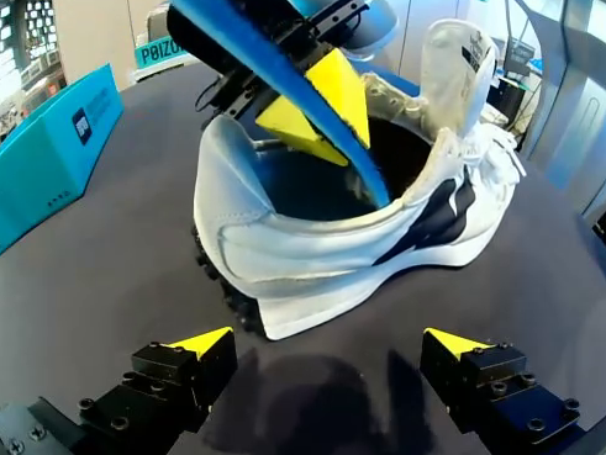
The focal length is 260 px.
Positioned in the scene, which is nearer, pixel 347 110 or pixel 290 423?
pixel 347 110

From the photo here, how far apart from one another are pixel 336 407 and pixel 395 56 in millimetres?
2681

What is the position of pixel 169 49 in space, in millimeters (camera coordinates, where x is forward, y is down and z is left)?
(1128, -1040, 818)

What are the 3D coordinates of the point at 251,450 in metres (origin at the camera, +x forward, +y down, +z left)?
(0.110, 0.131, 0.035)

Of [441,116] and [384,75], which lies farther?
[384,75]

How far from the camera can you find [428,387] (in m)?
0.127

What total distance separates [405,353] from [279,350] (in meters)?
0.082

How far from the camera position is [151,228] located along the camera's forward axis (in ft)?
0.747

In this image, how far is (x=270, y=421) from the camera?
12.3 centimetres

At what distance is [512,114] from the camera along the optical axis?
1679 mm

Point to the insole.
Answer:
(284,70)

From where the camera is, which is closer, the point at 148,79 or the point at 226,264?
the point at 226,264

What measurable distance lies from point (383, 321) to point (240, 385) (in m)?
0.103

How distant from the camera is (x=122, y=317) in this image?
167mm

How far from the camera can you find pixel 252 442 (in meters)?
0.114

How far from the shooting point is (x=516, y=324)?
14.3 centimetres

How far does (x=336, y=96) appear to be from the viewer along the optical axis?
0.089 metres

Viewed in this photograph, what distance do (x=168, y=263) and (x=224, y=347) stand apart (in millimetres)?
131
